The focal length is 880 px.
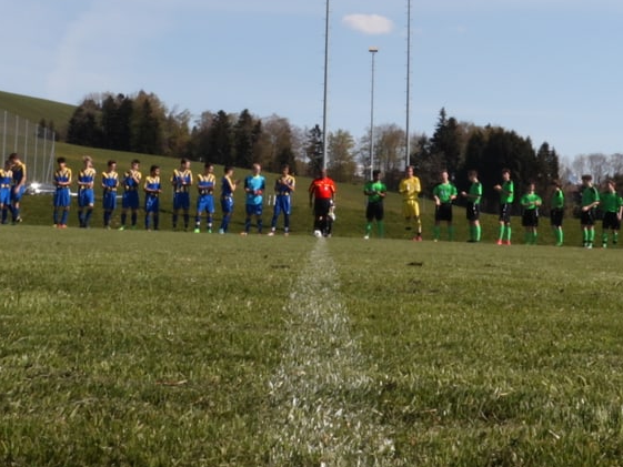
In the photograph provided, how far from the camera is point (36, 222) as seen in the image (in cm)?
3524

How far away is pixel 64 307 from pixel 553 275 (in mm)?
6237

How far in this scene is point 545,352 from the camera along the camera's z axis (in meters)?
4.55

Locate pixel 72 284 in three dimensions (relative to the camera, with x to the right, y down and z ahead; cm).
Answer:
(-195, 41, 735)

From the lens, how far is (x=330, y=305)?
6.45 metres

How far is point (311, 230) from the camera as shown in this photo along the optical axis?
115ft

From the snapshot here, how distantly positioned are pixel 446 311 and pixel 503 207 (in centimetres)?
2084

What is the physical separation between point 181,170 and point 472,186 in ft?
32.1

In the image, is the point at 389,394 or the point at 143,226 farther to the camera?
the point at 143,226

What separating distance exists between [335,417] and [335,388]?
46 centimetres

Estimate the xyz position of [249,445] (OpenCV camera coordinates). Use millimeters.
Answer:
(-182, 622, 2659)

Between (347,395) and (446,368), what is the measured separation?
71cm

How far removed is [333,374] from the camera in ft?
12.5

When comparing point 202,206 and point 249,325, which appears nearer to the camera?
point 249,325

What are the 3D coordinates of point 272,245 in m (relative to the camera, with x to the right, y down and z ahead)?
(-0.76, 0.23, 17.52)

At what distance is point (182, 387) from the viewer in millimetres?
3448

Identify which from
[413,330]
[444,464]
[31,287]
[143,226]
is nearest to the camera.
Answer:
[444,464]

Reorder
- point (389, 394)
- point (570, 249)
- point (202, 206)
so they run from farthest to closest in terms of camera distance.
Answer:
point (202, 206) > point (570, 249) > point (389, 394)

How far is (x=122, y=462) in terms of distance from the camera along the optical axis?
8.08ft

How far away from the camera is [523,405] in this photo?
3.24 metres

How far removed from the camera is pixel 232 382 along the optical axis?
3.60 meters

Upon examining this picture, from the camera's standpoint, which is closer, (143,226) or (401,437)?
(401,437)

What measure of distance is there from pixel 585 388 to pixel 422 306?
2860 millimetres
